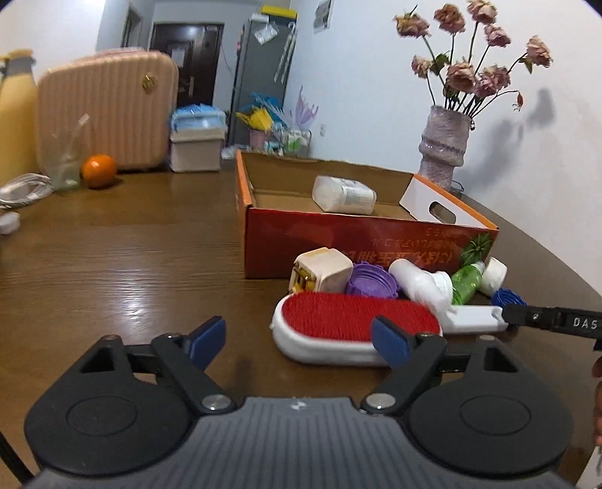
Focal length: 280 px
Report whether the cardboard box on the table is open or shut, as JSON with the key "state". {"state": "open"}
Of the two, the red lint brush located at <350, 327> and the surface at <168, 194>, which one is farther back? the surface at <168, 194>
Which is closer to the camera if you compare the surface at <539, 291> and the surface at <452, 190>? the surface at <539, 291>
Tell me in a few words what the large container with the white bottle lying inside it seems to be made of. Printed cardboard
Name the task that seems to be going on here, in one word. Tidying
